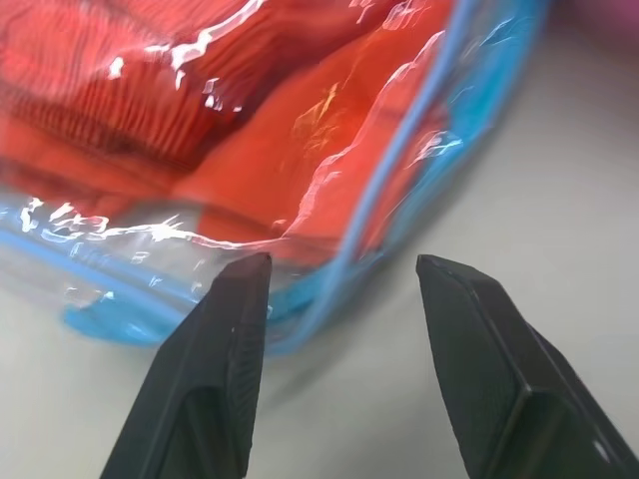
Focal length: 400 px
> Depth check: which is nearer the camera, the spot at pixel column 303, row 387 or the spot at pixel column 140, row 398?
the spot at pixel column 140, row 398
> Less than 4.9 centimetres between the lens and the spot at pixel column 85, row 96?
no
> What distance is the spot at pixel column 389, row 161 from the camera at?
~10.6 centimetres
